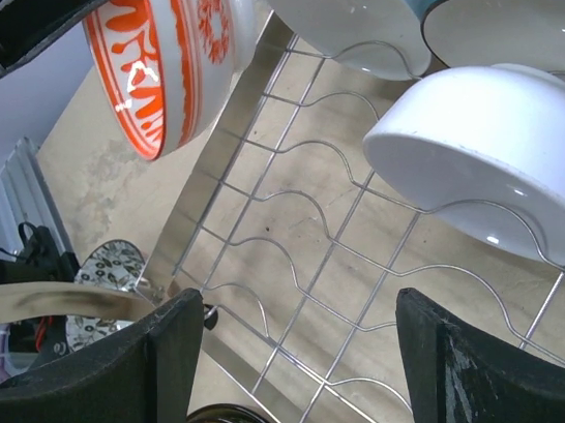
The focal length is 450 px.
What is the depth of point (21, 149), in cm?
67.7
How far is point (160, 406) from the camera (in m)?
0.105
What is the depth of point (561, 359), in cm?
23.4
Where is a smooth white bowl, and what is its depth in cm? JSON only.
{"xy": [492, 134], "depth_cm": 17.7}
